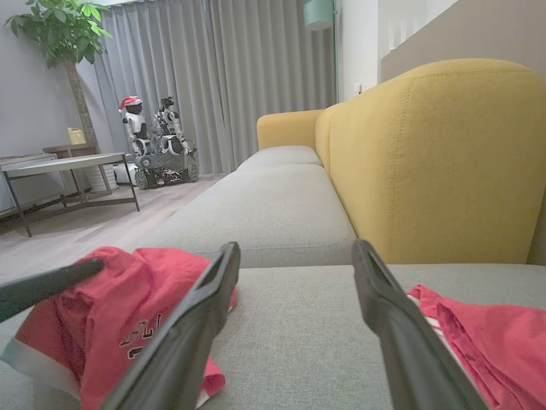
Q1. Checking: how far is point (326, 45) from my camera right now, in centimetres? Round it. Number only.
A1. 340

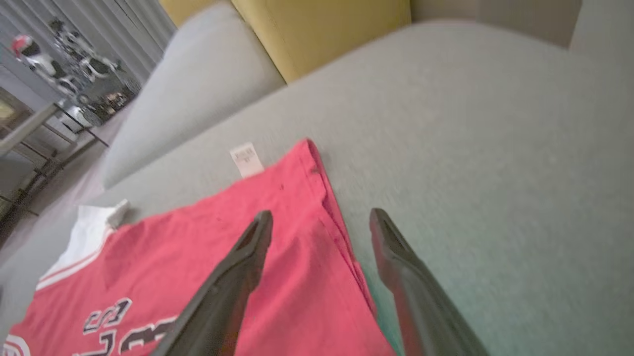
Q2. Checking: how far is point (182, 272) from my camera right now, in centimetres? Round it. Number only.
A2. 22

